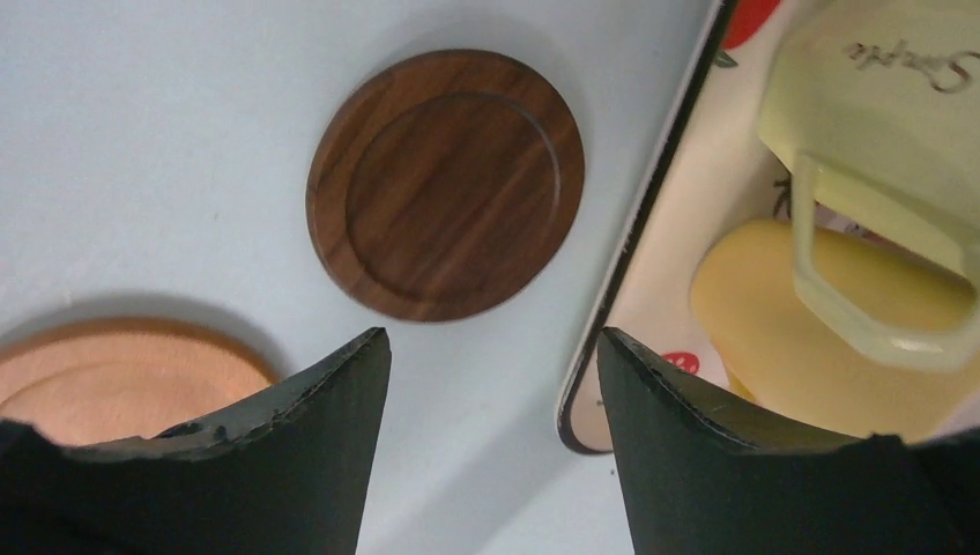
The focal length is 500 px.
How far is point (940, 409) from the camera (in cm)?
14.0
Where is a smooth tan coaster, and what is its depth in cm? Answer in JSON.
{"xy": [106, 380], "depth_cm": 14.3}
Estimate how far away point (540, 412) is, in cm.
24.0
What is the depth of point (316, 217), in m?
0.140
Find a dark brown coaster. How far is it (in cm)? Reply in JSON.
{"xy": [447, 174], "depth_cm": 15.0}
